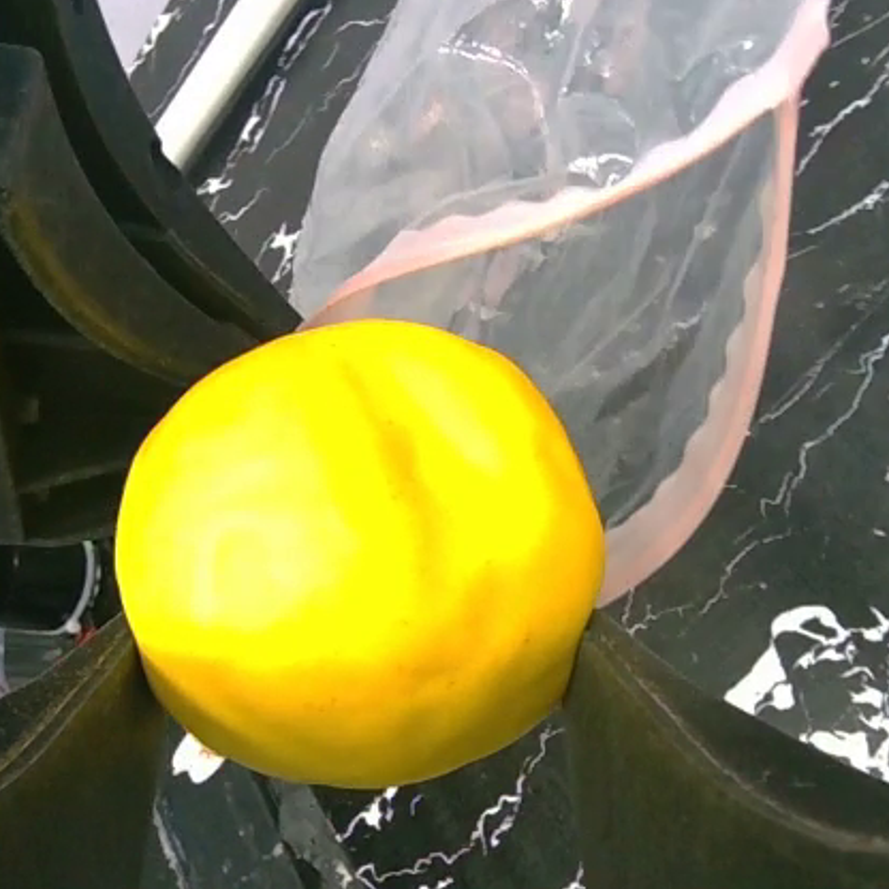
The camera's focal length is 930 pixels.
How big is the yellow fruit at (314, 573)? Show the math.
True size ≈ 6.5 cm
Edges: (138, 637), (582, 476)
Apparent size = √((582 − 138)² + (637 − 476)²) = 472 px
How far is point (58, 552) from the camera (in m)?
0.520
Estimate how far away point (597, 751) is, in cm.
11.8
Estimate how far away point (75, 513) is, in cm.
18.0
